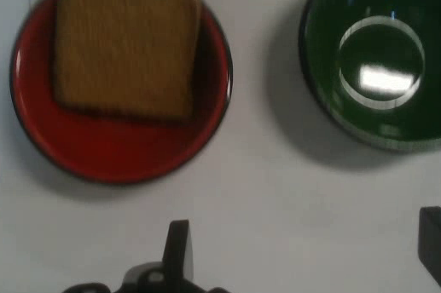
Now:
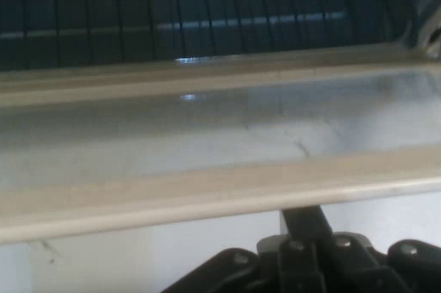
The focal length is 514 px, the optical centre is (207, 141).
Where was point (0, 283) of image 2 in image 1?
out of view
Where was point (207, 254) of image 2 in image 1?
out of view
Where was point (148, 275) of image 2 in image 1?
out of view
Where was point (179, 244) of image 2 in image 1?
out of view
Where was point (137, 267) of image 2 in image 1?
out of view
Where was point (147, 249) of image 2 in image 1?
out of view
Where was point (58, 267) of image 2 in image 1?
out of view
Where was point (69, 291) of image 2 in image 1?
out of view
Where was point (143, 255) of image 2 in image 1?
out of view
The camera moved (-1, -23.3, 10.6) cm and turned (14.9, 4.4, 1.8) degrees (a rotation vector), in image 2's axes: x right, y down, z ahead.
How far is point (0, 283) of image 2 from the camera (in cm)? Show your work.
In image 1: out of view, so can't triangulate
Depth: about 36.4 cm
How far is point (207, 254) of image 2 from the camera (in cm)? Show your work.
In image 1: out of view, so can't triangulate
Depth: about 38.6 cm
